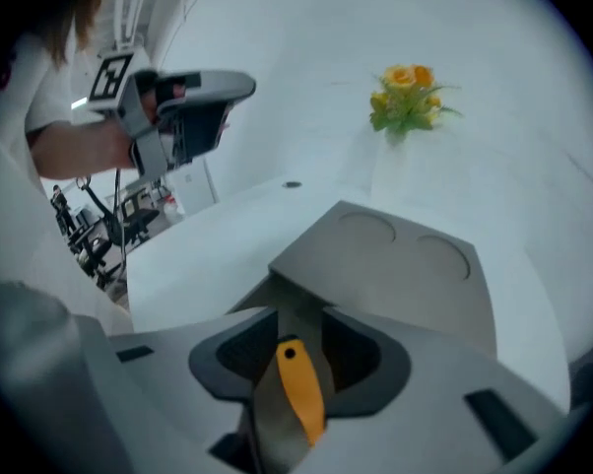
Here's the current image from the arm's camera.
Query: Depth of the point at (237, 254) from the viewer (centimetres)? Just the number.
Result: 24.4
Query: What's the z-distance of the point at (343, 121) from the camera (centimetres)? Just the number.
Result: 37.1
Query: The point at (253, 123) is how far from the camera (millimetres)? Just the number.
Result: 580
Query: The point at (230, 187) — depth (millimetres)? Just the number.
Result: 1028
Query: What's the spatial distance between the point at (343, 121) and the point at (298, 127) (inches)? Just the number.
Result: 6.8
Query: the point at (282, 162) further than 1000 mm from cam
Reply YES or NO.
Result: NO
